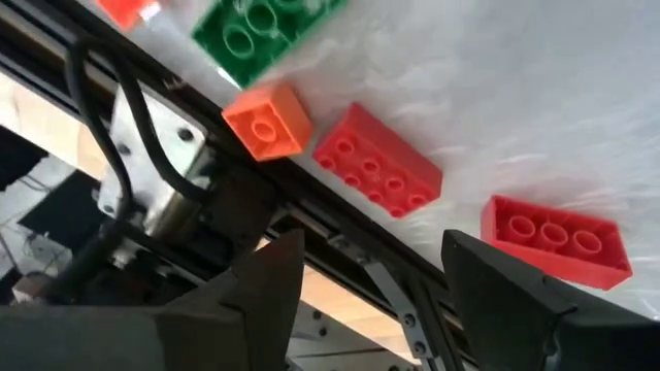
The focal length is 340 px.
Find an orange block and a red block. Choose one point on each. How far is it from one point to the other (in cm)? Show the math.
Orange block: at (266, 119), depth ≈ 16.4 cm
Red block: at (363, 153), depth ≈ 16.4 cm
Difference in the image plane ≈ 5.0 cm
Depth difference = 16.4 - 16.4 = 0.0 cm
Total distance = √(difference in the image plane² + depth difference²) = √(5.0² + 0.0²) = 5.0 cm
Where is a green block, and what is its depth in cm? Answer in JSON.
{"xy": [249, 30], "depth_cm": 13.2}
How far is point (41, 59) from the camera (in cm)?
19.7
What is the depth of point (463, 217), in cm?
20.9
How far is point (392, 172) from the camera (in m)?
0.17
